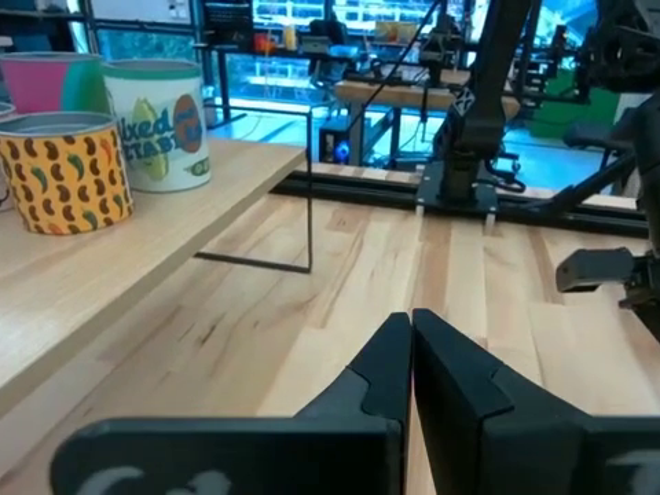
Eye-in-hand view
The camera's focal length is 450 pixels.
Identify the one closer to the camera: the spot at column 237, row 48 or the spot at column 465, row 209.

spot at column 465, row 209

Which one is more in the foreground, the spot at column 498, row 374 or the spot at column 363, row 182?

spot at column 498, row 374

For this image, determine the depth of the spot at column 428, row 165. In cm, please.

75.7

Estimate depth: the spot at column 125, row 270. In cm, please.

23.2

